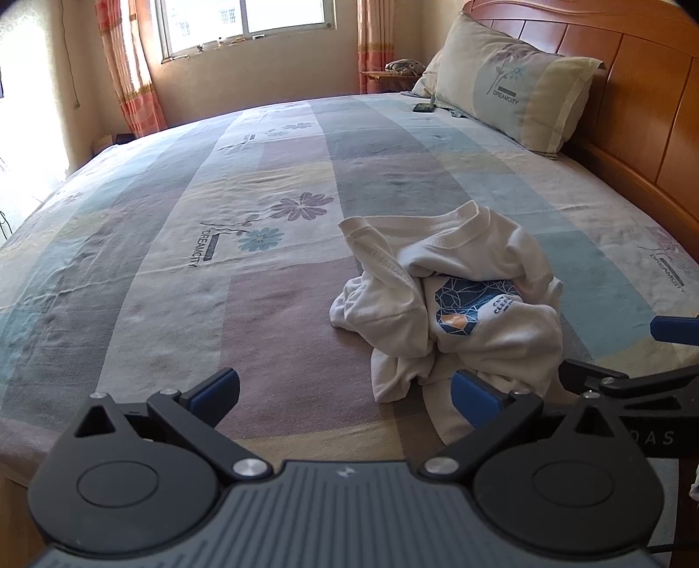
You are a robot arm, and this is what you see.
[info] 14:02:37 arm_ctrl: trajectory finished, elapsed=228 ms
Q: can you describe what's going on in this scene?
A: a robot gripper with dark, blue-tipped jaws is facing a bed in a bright bedroom. a crumpled white top with a dark blue and orange print is lying on the patterned sheet. behind it there's a window with reddish checked curtains.
Q: How much farther into the scene does the spot at (x=190, y=345) lie than the white sweatshirt at (x=454, y=301) in meters? Digits only.
A: 0.067
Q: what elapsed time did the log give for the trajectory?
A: the log gave an elapsed time of 228 ms.
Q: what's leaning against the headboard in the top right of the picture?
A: a pillow
Q: Checking: how far is the white sweatshirt at (x=454, y=301) from the spot at (x=153, y=304) in meters? Digits only.
A: 0.389
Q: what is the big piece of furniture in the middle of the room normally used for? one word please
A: sleeping
